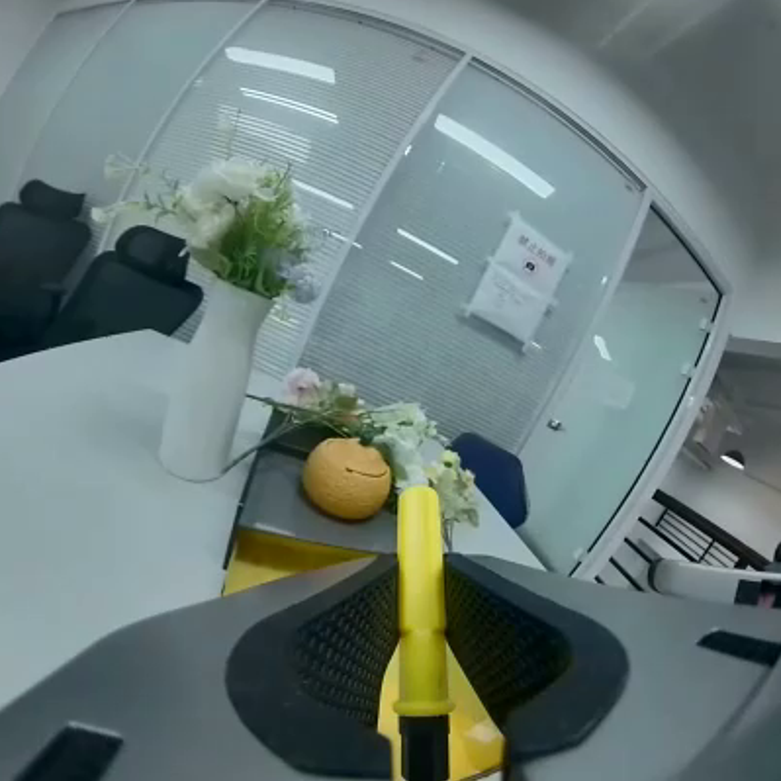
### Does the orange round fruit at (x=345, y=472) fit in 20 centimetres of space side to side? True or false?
True.

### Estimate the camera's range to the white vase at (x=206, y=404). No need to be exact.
Around 29 centimetres.

